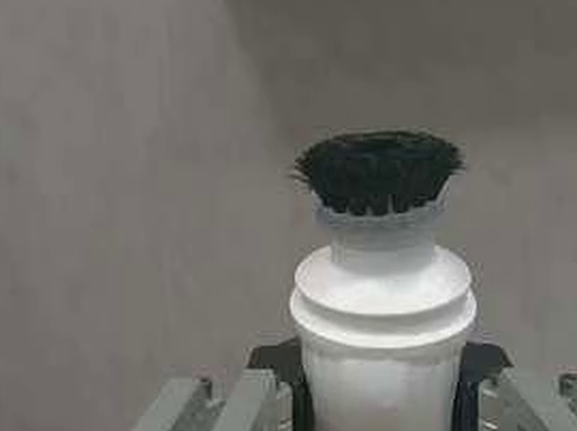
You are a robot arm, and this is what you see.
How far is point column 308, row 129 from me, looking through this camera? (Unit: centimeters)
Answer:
52.0 cm
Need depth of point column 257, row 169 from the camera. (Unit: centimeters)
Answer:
53.8 cm
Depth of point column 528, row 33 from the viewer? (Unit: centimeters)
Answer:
47.6 cm
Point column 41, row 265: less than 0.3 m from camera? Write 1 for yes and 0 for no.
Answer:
0
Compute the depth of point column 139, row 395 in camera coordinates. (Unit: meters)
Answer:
0.607 m
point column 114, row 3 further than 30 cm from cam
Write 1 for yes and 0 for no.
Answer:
1
